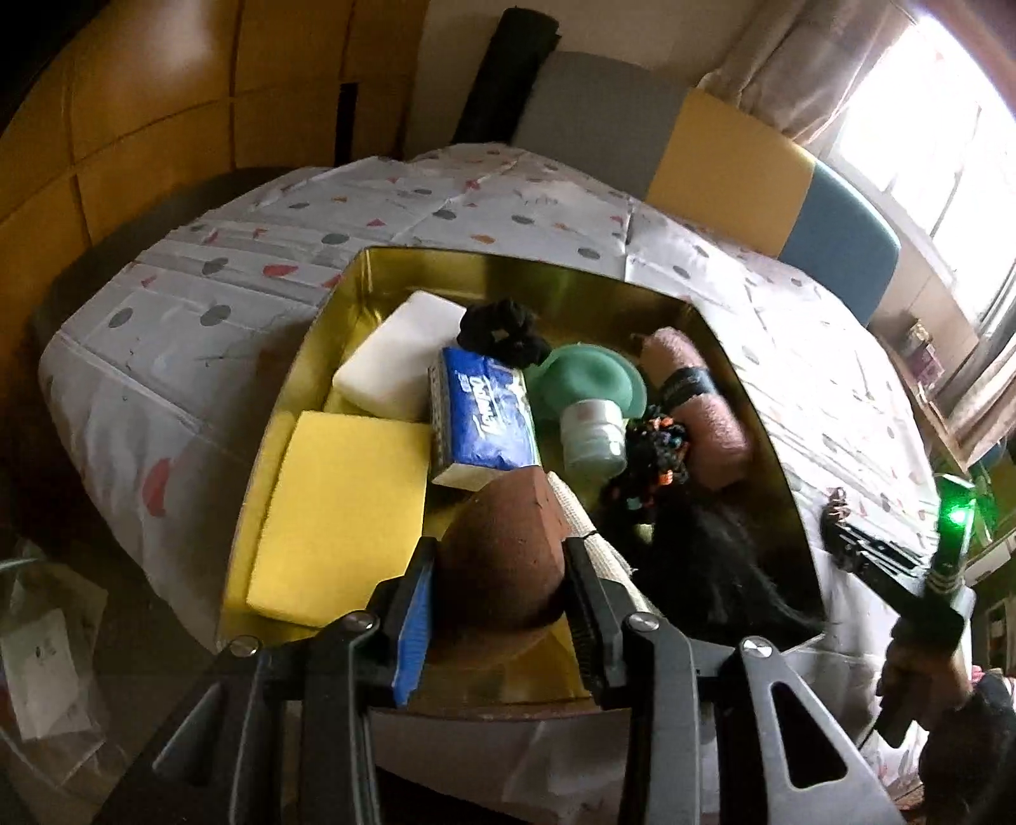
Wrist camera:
Depth reading at the black scrunchie at pixel (499, 330)?
a) 0.449 m
b) 0.221 m
b
Now determine: the blue tissue pack or the yellow sponge at pixel (343, 522), which is farther from the camera?
a) the yellow sponge
b) the blue tissue pack
b
What is the longest measurement of the black scrunchie at pixel (499, 330)?
a) 0.088 m
b) 0.055 m
b
check: width of the black scrunchie at pixel (499, 330) < 0.068 m?
a) Yes
b) No
a
What's the z-distance of the white sponge at pixel (382, 376) from the camera?
a) 0.215 m
b) 0.107 m
a
